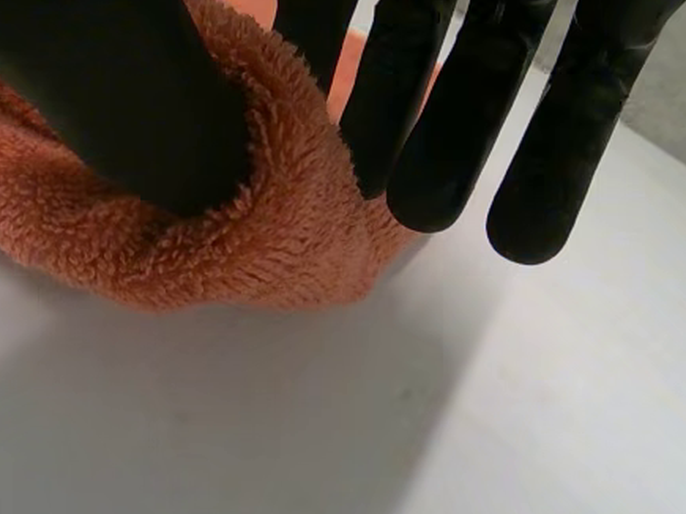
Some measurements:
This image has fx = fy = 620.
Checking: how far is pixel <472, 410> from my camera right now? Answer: 156 millimetres
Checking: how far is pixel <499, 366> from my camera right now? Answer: 174 millimetres
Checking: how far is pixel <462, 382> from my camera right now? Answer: 162 millimetres
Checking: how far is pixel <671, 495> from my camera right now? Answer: 170 millimetres
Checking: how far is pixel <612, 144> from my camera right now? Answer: 542 millimetres
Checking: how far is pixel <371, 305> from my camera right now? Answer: 169 millimetres
